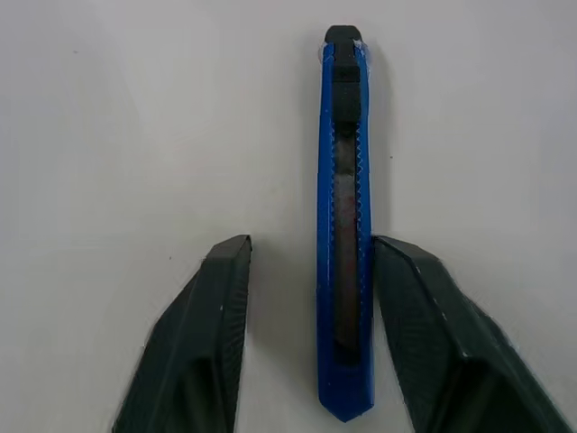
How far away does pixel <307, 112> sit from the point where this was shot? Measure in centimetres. 10.5
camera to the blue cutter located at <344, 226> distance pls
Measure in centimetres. 10.1
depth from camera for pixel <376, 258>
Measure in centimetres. 9.6
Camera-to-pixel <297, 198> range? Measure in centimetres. 10.1
